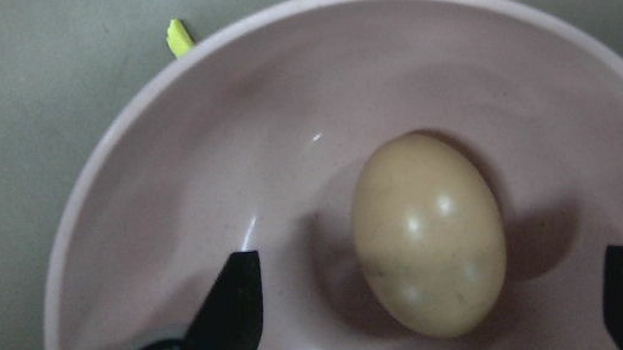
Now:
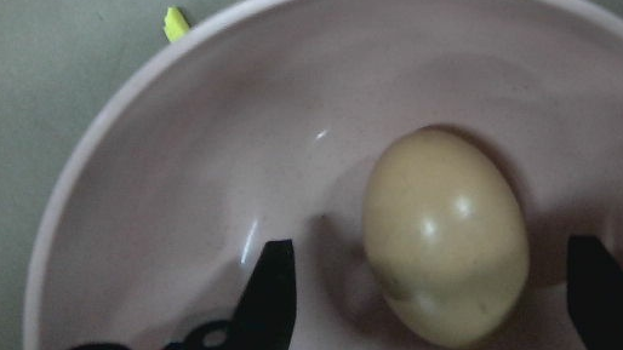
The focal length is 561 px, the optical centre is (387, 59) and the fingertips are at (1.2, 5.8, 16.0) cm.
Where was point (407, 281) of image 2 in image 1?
[391, 274]
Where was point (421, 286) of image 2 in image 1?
[403, 278]
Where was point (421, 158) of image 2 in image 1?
[405, 160]
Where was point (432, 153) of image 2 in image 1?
[415, 156]
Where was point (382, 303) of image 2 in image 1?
[370, 295]
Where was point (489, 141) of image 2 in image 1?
[470, 144]
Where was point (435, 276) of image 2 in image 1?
[416, 269]
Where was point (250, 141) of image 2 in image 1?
[248, 143]
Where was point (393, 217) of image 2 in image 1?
[379, 215]
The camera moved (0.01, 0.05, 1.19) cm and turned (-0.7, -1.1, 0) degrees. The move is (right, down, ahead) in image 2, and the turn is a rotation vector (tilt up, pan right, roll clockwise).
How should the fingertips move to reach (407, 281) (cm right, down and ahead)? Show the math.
Match in image 1: (391, 274)
Lens distortion: small
With the camera's turn undone = (391, 274) rotated by (0.7, 1.1, 0) degrees = (402, 266)
Disparity in y = 266 - 281 = -15 px
Pixels from centre = 266 - 59 = 207 px
Depth = (focal length · move down - pixels from centre · move ahead) / disparity = (561 · 0.05 - 207 · 1.19) / (-15) = (28.05 - 246.33) / (-15) = -218.28 / (-15) = 14.6 cm
Right of the camera = (x - centre x) · depth / focal length = (407 - 387) · 14.6 / 561 = 0.5 cm
Down from the camera = (y - centre y) · depth / focal length = (281 - 59) · 14.6 / 561 = 5.8 cm
From the fingertips = (right, down, depth) - fingertips = (0.5, 5.8, 14.6) - (1.2, 5.8, 16.0) = (-0.7, 0.0, -1.4) cm
Is that point where the fingertips would close? yes
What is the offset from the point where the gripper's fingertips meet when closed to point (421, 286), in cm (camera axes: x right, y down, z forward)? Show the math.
Match in image 1: (403, 278)
Lens distortion: small
With the camera's turn undone = (403, 278) rotated by (0.7, 1.1, 0) degrees = (414, 270)
Disparity in y = 270 - 286 = -16 px
Pixels from centre = 270 - 59 = 211 px
Depth = (focal length · move down - pixels from centre · move ahead) / disparity = (561 · 0.05 - 211 · 1.19) / (-16) = (28.05 - 251.09) / (-16) = -223.04 / (-16) = 13.9 cm
Right of the camera = (x - centre x) · depth / focal length = (421 - 387) · 13.9 / 561 = 0.8 cm
Down from the camera = (y - centre y) · depth / focal length = (286 - 59) · 13.9 / 561 = 5.6 cm
From the fingertips = (right, down, depth) - fingertips = (0.8, 5.6, 13.9) - (1.2, 5.8, 16.0) = (-0.4, -0.2, -2.1) cm
Is that point where the fingertips would close? yes
